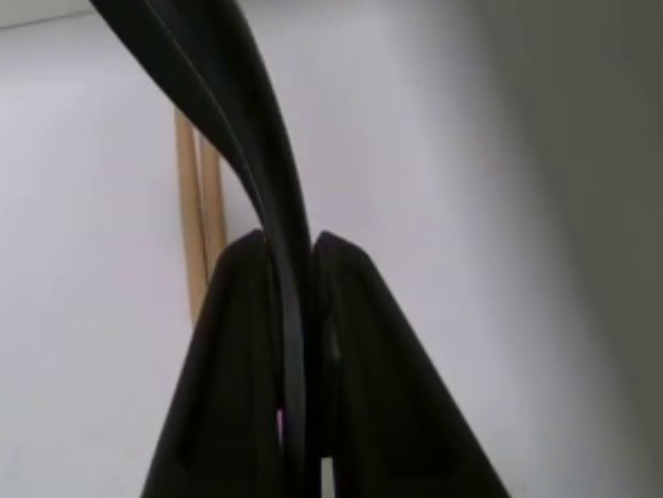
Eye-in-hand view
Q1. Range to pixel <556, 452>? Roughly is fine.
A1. 24 centimetres.

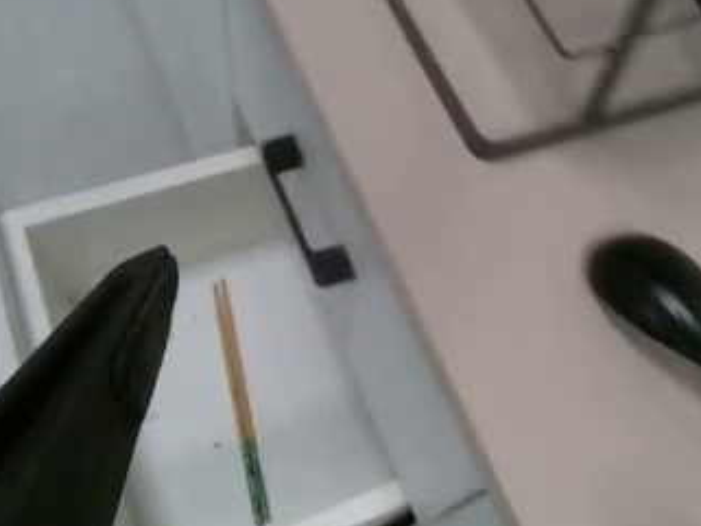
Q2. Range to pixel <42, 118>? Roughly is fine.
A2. 121 centimetres.

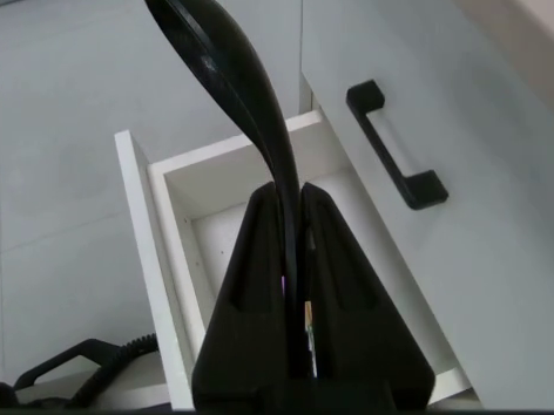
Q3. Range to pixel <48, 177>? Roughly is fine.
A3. 106 centimetres.

